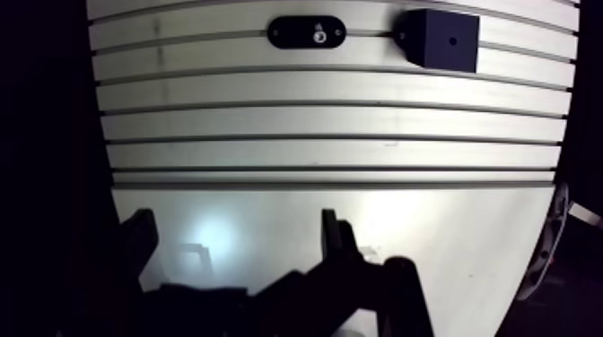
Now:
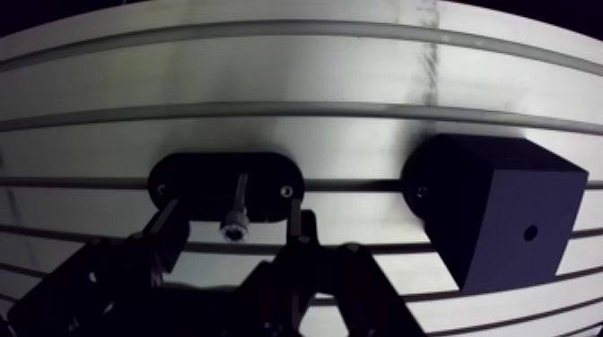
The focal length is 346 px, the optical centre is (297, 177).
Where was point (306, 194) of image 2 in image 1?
[347, 37]
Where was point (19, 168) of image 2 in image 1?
[173, 31]
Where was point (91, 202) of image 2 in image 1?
[226, 46]
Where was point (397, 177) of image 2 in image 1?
[390, 30]
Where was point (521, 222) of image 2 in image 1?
[446, 36]
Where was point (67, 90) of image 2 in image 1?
out of view
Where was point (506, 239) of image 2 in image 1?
[440, 42]
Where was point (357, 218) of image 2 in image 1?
[372, 50]
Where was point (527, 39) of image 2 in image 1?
out of view
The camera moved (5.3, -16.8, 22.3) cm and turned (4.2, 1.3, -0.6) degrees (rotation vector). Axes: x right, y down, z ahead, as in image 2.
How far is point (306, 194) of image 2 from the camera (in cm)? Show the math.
In image 1: (347, 37)
Lens distortion: too large to triangulate
Estimated depth ≈ 22.7 cm
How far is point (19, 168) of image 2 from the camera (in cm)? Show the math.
In image 1: (173, 31)
Lens distortion: too large to triangulate
Estimated depth ≈ 22.1 cm
